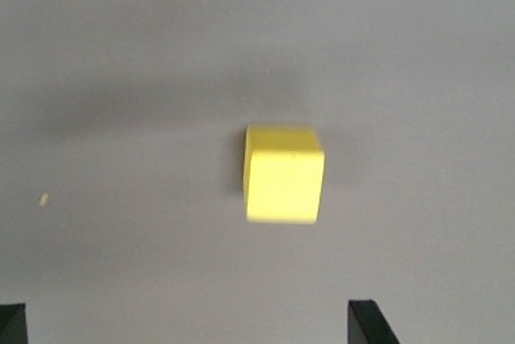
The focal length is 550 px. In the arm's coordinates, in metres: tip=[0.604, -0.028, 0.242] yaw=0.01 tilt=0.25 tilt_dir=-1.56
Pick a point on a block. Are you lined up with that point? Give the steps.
Block: pixel (282, 175)
Where the gripper would land: (204, 75)
Offset right in the image ≈ 0.051 m
Offset up in the image ≈ -0.057 m
Image right, in the arm's axes = (cos(yaw), sin(yaw)) = (cos(0.01), sin(0.01)) = (1.000, 0.010)
Image up, in the arm's axes = (-sin(yaw), cos(yaw)) = (-0.010, 1.000)
Move = offset right × image right + offset up × image up = 0.051 × (1.000, 0.010) + (-0.057) × (-0.010, 1.000) = (0.052, -0.056) m
Goal = tip + move = (0.604, -0.028) + (0.052, -0.056) = (0.656, -0.084) m
Distance to move = √(0.052² + (-0.056)²) = 0.076 m
Lined up (within 0.02 m)? 0.076 ≥ 0.02, so no
